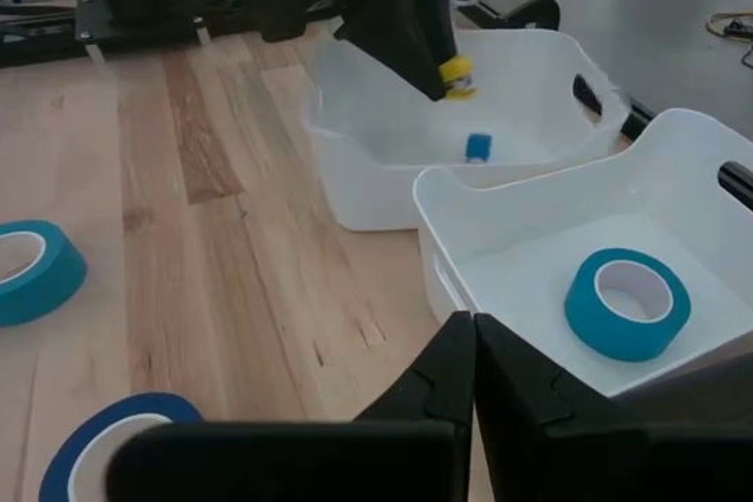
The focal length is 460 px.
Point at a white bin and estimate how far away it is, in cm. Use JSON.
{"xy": [384, 133], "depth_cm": 39.0}
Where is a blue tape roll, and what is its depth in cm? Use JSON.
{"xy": [155, 403], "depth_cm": 20.7}
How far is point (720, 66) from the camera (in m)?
2.60
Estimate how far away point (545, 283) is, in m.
0.28
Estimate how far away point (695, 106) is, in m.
2.29
